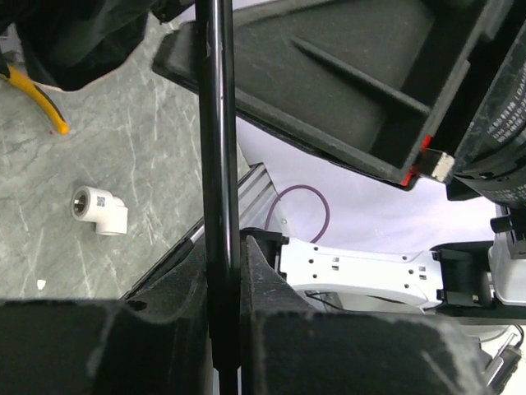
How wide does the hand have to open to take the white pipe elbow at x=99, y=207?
6.1cm
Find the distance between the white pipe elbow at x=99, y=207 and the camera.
37.9cm
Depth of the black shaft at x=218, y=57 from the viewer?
9.0cm
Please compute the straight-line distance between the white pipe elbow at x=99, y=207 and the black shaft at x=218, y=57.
33.0cm
